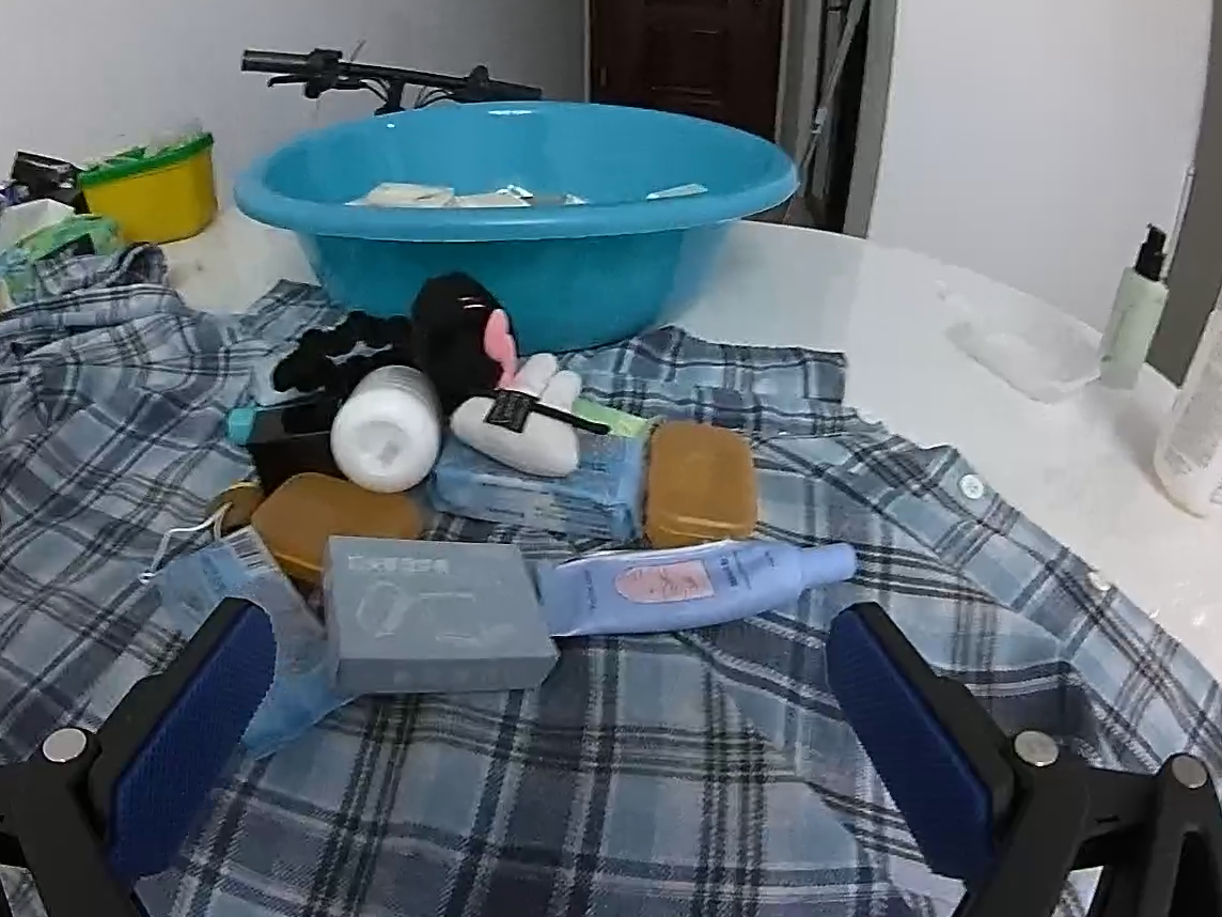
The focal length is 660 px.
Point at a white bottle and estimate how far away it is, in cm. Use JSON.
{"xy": [385, 440], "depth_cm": 22.8}
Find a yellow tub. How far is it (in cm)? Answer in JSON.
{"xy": [159, 195], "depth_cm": 52.5}
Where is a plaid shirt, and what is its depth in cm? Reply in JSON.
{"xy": [645, 870], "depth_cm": 13.7}
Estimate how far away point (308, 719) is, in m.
0.164
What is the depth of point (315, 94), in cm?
88.3
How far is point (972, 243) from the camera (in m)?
1.371
